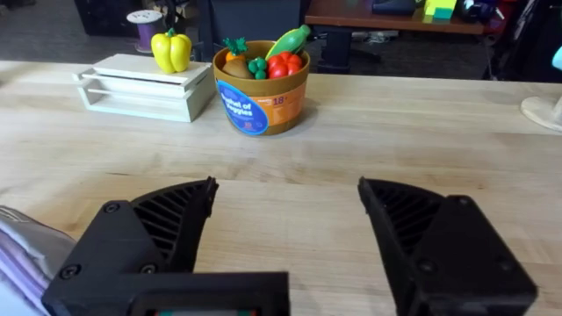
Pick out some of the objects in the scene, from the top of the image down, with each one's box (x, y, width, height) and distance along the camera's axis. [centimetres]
- brown wooden desk: [305, 0, 179, 73]; 136.5 cm
- black office chair: [194, 0, 117, 61]; 130.7 cm
- purple spool: [126, 10, 37, 44]; 245.6 cm
- yellow toy bell pepper: [151, 28, 40, 46]; 48.5 cm
- orange toy carrot: [223, 38, 25, 24]; 45.6 cm
- brown bucket: [213, 40, 97, 95]; 42.9 cm
- red toy tomato: [268, 52, 34, 26]; 43.2 cm
- white wooden crate: [74, 54, 141, 68]; 51.8 cm
- green toy broccoli: [248, 57, 19, 23]; 42.6 cm
- brown toy potato: [222, 59, 32, 20]; 42.8 cm
- brown wooden desk: [0, 61, 562, 255]; 37.6 cm

